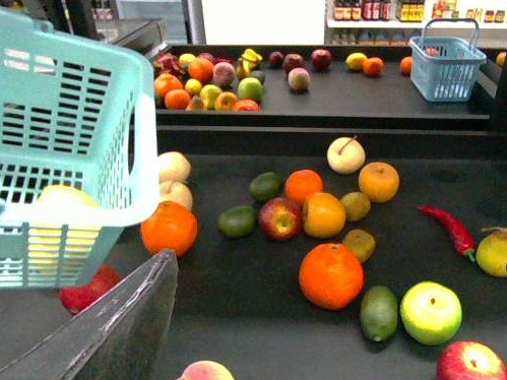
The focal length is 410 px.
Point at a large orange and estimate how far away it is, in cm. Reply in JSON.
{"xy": [331, 275], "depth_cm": 58.6}
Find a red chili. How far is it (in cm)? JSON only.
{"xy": [464, 246], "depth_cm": 70.0}
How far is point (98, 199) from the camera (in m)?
0.566
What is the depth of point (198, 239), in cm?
75.6
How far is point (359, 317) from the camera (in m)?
0.600
